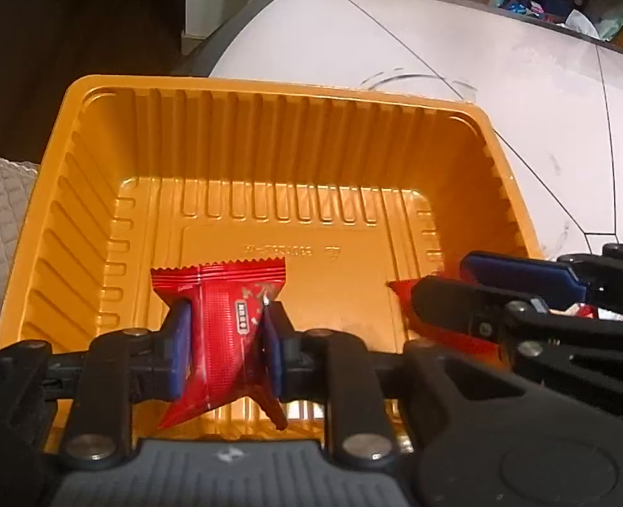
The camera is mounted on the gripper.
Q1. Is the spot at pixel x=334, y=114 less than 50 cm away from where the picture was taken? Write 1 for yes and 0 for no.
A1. 1

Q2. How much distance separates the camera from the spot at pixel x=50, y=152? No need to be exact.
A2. 22 cm

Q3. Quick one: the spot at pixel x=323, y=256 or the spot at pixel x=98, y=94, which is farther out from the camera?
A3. The spot at pixel x=323, y=256

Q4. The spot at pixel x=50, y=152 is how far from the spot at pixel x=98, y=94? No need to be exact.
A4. 5 cm

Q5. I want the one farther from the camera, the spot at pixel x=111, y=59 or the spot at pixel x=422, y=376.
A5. The spot at pixel x=111, y=59

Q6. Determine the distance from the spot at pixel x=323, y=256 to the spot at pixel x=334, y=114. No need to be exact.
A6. 9 cm

